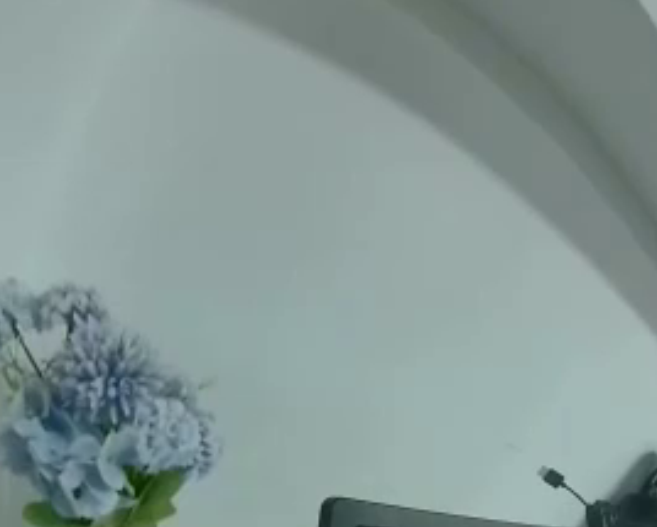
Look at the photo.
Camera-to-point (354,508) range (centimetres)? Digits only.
8.1
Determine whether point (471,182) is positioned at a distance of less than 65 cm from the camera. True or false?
True.
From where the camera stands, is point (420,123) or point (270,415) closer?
point (270,415)
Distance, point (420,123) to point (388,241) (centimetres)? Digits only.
14.9
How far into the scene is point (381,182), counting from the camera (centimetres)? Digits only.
44.1
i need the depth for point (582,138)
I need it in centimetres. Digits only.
54.9
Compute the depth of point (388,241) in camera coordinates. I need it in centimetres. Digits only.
44.4
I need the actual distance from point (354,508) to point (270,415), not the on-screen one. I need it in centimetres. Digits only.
33.8
